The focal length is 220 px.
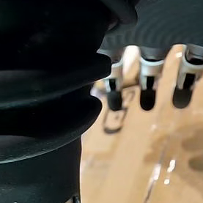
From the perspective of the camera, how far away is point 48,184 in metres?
0.070

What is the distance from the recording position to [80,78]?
0.204 ft

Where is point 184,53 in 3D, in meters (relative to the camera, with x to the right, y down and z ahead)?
(0.045, -0.025, 0.121)

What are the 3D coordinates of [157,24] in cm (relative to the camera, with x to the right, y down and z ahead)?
(2.2, -2.9, 9.0)

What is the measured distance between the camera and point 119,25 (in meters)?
0.073

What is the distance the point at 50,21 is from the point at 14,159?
0.038 m

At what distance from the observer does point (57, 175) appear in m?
0.070

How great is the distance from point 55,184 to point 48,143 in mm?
18

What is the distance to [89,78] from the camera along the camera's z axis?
6.4cm

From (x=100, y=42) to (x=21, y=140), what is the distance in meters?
0.035

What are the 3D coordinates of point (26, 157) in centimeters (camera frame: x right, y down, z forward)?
(-2.1, 1.6, 6.3)

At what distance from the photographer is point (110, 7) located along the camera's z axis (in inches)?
2.51

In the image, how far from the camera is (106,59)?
0.069 m

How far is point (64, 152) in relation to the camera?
0.069 metres

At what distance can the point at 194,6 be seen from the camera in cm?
7.9
